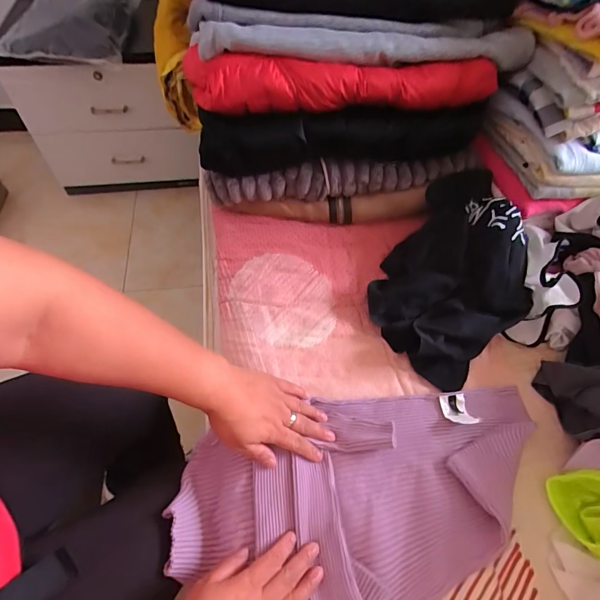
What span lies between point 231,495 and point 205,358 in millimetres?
194

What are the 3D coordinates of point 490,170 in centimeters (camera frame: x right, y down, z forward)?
(33.4, -22.7, 67.0)

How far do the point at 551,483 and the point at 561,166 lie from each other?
0.44 m

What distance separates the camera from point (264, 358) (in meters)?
0.55

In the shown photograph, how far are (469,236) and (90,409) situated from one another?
616 mm

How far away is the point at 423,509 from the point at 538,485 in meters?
0.15

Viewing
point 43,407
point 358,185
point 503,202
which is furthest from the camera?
point 358,185

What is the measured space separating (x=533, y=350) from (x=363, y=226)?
13.66 inches

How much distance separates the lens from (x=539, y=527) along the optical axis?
0.45 meters

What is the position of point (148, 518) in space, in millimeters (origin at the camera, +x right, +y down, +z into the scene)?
(-176, 253, 442)

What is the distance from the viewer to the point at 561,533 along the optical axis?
0.44 m

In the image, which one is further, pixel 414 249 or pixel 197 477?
pixel 414 249

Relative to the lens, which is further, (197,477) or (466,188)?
(466,188)

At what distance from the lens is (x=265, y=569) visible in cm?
38.7

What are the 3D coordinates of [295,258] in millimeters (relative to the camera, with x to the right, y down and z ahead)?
(-8, -74, 673)

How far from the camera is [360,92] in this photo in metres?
0.55

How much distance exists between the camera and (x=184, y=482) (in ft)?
1.58

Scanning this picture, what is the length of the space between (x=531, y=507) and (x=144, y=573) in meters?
0.45

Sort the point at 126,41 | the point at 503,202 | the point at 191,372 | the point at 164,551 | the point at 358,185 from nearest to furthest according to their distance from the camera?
the point at 191,372
the point at 164,551
the point at 503,202
the point at 358,185
the point at 126,41

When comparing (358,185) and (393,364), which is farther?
(358,185)

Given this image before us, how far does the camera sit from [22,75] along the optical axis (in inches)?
44.41

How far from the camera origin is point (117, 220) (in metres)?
1.38

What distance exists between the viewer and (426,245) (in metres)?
0.65
